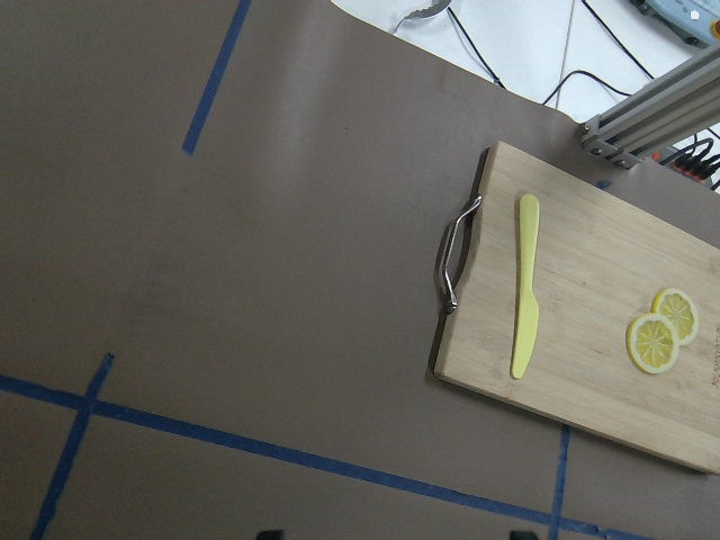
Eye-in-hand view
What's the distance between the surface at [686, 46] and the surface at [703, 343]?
That's roughly 0.525m.
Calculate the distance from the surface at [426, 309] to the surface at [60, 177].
Estimated: 0.312m.
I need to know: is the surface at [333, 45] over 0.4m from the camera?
Yes.
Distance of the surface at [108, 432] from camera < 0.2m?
No.
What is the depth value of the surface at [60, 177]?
It's about 0.391m away.
